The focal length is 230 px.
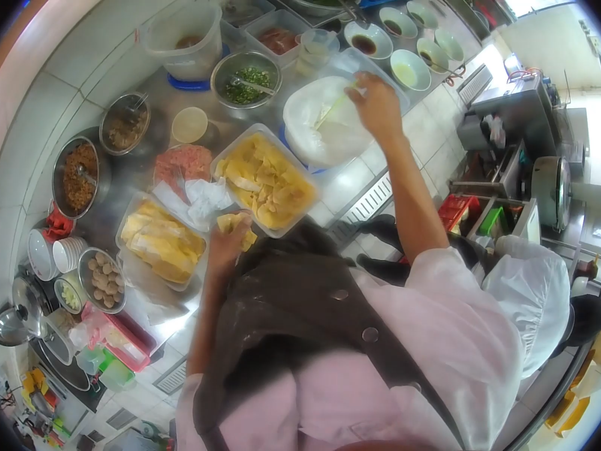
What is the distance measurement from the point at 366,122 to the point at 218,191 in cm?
30.3

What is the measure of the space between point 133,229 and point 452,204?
1.91 m

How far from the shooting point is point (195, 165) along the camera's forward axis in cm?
46.2

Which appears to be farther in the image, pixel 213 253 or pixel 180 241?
pixel 180 241

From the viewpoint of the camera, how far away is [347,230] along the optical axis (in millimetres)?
1652

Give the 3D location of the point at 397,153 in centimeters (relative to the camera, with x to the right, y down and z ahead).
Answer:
(15.4, -11.6, 33.4)

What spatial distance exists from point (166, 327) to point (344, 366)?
2.226ft

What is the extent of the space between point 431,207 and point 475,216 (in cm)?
150.4

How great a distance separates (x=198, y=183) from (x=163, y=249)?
197mm

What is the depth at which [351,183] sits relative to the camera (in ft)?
5.25

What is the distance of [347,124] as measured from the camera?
0.44 metres

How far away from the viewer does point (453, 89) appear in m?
1.65

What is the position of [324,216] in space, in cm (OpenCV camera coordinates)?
(15.1, -5.9, 147.4)

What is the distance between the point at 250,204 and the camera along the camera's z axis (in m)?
0.55

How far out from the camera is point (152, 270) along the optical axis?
499 millimetres

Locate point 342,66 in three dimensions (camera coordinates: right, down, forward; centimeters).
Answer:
(12.0, -46.0, 54.7)

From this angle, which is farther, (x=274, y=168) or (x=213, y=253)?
(x=274, y=168)

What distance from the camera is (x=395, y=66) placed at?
0.53 m

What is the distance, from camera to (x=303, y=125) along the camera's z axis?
38.9cm

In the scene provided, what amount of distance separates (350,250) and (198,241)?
1.39 meters
